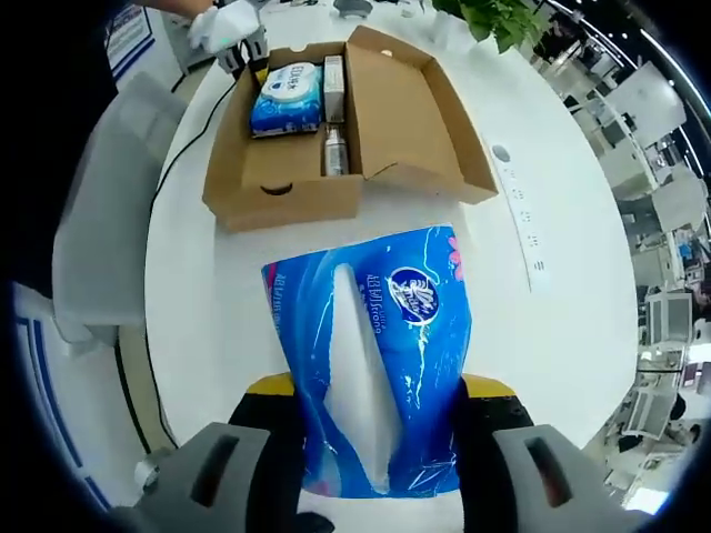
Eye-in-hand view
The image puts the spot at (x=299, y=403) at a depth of 79 millimetres.
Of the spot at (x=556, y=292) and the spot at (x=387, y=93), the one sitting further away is the spot at (x=556, y=292).
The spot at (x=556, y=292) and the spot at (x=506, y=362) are 159 millimetres apart.
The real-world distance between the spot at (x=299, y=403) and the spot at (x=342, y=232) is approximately 212 millimetres.
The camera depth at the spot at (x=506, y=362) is 272 millimetres.
